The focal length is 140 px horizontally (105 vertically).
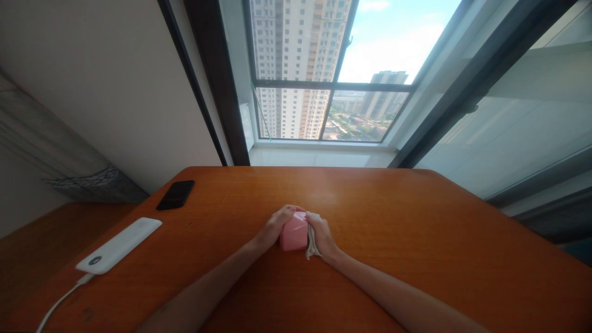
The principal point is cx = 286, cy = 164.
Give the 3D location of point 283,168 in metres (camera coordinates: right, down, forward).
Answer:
(-0.015, 0.026, 0.692)

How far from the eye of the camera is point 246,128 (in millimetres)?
2002

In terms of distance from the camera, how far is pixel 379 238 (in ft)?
1.264

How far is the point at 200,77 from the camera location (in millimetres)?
464

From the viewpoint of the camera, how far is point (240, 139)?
726mm

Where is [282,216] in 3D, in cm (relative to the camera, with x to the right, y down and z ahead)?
(-0.9, 15.6, 32.4)

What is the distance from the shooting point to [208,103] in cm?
52.7

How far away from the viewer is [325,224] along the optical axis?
32.9 centimetres

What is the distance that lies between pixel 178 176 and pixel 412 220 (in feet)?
3.016

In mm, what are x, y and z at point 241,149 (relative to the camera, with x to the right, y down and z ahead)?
(-244, -109, 762)

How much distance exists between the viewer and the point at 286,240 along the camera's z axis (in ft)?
0.997

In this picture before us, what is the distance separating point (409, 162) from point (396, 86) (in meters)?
1.741

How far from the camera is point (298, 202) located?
1.620 feet

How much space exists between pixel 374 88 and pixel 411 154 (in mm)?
1726

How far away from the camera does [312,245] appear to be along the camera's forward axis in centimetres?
29.8

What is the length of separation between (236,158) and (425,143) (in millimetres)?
1003
